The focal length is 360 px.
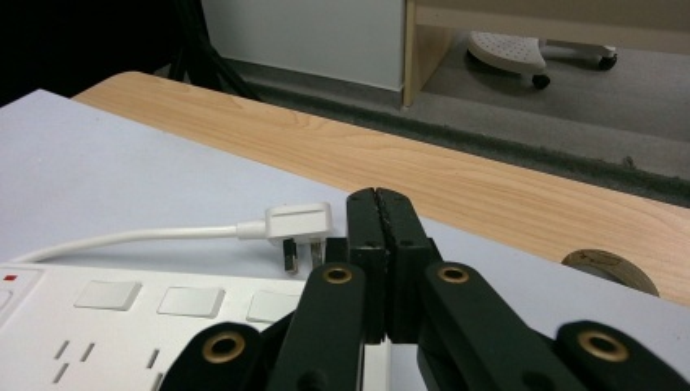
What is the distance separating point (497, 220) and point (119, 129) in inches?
13.09

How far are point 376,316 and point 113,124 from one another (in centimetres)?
35.2

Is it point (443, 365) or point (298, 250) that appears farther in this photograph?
point (298, 250)

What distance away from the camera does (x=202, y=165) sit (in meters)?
0.278

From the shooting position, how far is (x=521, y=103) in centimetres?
139.9

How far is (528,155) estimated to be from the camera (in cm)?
119.1

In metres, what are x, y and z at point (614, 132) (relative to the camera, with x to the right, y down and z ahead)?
(0.948, -0.219, 1.232)

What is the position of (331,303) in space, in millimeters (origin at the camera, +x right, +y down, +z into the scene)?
(-2, 19, 61)

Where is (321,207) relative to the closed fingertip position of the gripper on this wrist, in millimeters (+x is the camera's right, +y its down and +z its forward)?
(-21, 0, 75)

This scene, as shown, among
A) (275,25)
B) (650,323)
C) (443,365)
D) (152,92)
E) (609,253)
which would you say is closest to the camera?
(443,365)

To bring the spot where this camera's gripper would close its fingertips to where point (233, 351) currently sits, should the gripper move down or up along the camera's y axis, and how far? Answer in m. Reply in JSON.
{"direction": "down", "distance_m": 0.018}

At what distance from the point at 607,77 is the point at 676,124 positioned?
0.352 m

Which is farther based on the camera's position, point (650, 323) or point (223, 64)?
point (223, 64)

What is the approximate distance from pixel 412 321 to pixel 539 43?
185.7 cm

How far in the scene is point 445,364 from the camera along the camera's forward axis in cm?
6.6

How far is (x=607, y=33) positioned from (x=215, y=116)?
118.8 centimetres

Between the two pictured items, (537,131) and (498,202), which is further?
(537,131)

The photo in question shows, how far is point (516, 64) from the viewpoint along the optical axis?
1.439 meters

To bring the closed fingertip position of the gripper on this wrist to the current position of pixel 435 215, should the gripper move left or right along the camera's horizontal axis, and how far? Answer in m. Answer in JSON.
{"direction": "right", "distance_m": 0.056}

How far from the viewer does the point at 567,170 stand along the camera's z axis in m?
1.130

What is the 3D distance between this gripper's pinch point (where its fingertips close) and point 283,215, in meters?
0.084

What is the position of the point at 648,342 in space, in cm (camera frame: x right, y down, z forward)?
(13.9, 6.8, 16.1)

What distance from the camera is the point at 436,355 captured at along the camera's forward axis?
0.225ft

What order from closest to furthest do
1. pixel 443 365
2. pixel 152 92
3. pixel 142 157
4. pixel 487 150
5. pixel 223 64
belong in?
pixel 443 365, pixel 142 157, pixel 152 92, pixel 487 150, pixel 223 64

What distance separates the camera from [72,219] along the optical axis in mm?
248

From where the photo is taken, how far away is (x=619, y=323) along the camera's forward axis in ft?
0.553

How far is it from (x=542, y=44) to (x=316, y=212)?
6.013 feet
